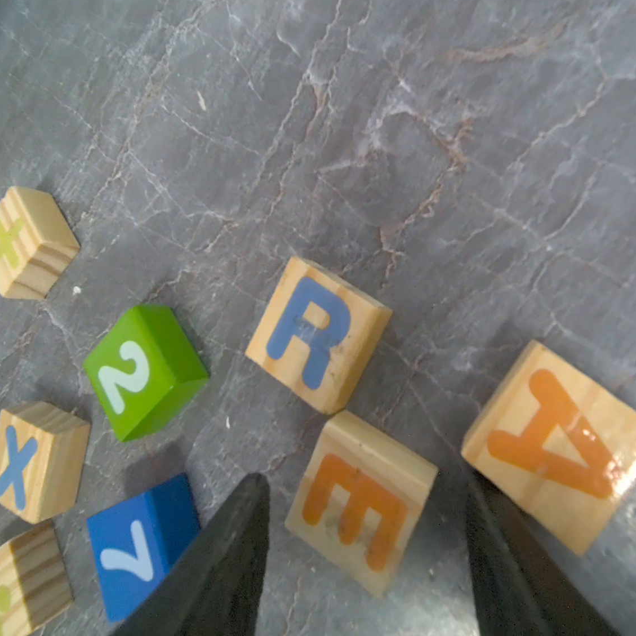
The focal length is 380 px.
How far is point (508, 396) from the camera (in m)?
0.085
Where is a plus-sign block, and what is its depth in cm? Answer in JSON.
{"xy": [25, 240], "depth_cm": 14.1}
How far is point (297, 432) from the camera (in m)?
0.116
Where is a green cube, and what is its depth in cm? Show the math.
Location: (146, 369)
Edge pixels: (115, 325), (171, 418)
Apparent span = √((171 − 115)² + (418 − 325)²) = 109 px
Actual span ≈ 3.3 cm
Depth = focal length × actual span / apparent span = 380 × 3.3 / 109 = 11.5 cm
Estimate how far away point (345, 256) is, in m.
0.115
